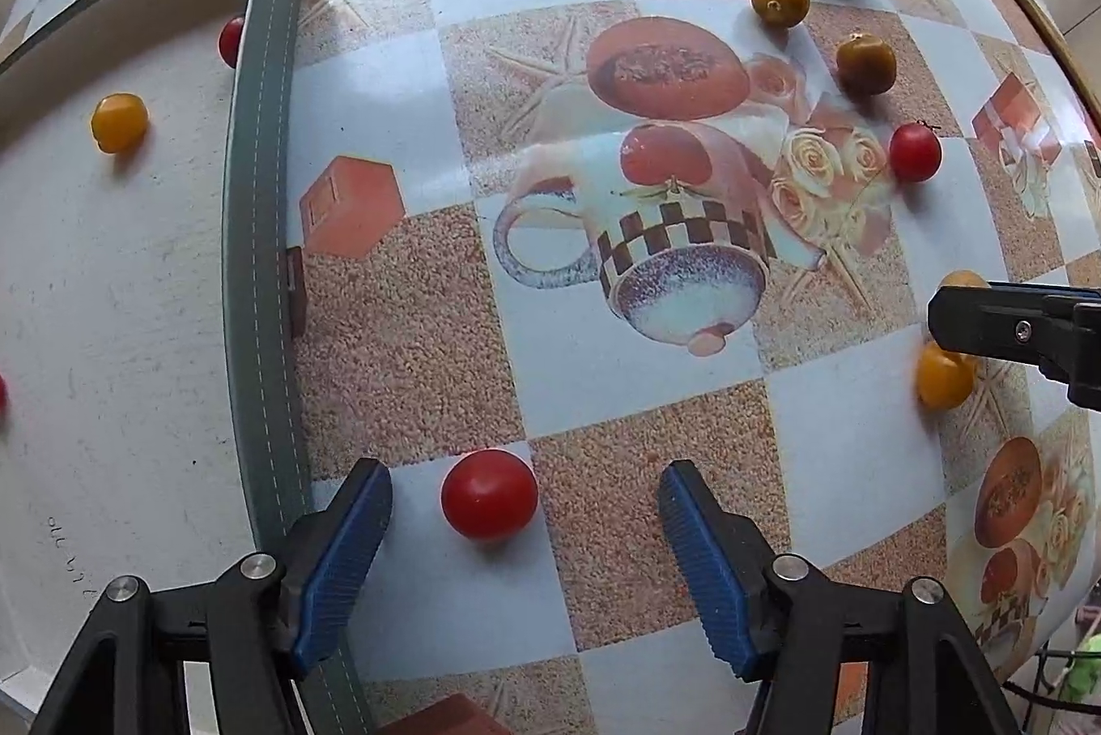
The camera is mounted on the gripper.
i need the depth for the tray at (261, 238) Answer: Seen from the camera, the tray at (261, 238) lies at a depth of 10.9cm.
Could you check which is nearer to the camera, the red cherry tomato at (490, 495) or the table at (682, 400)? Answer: Comparing the red cherry tomato at (490, 495) and the table at (682, 400), the smaller distance from the camera belongs to the red cherry tomato.
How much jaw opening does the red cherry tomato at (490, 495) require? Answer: From the image, the width of the red cherry tomato at (490, 495) is estimated at 2.1cm.
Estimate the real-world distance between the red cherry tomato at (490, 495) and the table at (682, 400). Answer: The estimated distance from the table at (682, 400) to the red cherry tomato at (490, 495) is 5.4cm.
